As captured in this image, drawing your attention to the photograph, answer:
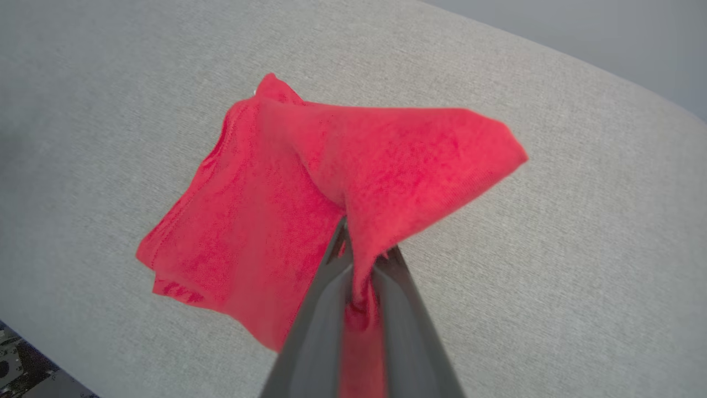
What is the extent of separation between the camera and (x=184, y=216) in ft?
0.698

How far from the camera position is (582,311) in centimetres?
21.2

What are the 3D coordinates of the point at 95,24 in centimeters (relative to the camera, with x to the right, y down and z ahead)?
(-29.2, -19.6, 29.3)

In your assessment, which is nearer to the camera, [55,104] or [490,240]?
[490,240]

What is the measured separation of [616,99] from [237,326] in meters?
0.432

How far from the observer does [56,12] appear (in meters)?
0.302

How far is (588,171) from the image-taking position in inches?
9.69

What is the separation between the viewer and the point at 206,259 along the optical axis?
0.199m

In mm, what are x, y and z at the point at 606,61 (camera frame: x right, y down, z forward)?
(410, -218, 419)

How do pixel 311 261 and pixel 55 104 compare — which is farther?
pixel 55 104

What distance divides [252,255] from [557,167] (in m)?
0.271

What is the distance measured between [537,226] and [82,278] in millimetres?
396

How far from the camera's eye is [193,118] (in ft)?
0.837

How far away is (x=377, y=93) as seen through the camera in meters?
0.264

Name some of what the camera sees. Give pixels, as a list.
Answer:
- garment [342, 166]

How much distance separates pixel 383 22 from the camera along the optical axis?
29.9 cm

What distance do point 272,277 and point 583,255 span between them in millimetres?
251
